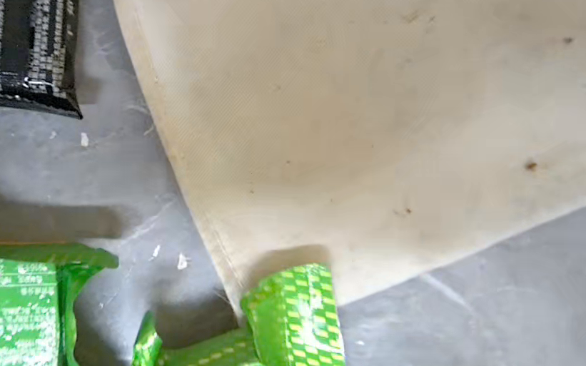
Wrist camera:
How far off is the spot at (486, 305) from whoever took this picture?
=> 7.4 in
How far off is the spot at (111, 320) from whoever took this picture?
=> 6.5 in
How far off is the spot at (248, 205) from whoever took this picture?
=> 6.4 in
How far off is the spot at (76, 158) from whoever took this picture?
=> 6.1 in
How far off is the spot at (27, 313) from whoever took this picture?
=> 5.6 in
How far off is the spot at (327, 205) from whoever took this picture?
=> 6.6 in
